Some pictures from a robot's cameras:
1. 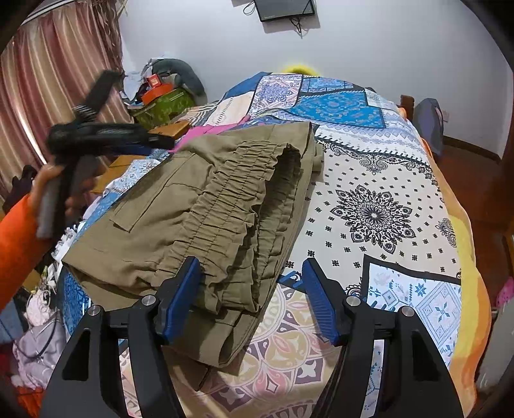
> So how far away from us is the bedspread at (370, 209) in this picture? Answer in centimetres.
Approximately 20.0cm.
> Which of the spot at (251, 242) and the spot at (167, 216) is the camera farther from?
The spot at (167, 216).
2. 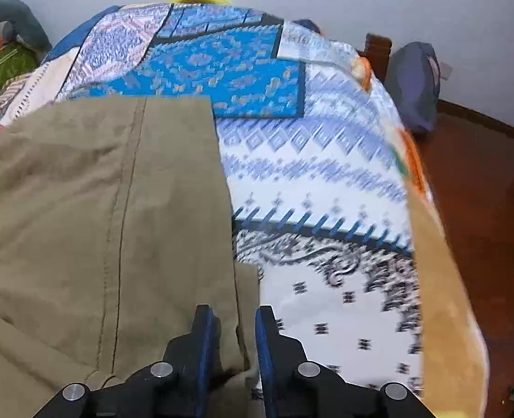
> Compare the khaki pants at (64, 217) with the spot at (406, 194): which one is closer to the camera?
The khaki pants at (64, 217).
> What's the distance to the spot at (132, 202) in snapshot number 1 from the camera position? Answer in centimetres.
Approximately 18.7cm.
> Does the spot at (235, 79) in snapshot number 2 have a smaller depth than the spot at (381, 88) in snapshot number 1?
Yes.
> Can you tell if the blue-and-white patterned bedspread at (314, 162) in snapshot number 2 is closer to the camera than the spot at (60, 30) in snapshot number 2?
Yes.
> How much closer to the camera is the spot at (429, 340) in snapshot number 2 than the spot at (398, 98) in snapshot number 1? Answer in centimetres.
86.1cm.
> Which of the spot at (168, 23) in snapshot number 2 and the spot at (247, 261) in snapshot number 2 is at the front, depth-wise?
The spot at (247, 261) in snapshot number 2.
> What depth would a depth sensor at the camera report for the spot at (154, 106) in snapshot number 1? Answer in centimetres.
Approximately 133.0cm.
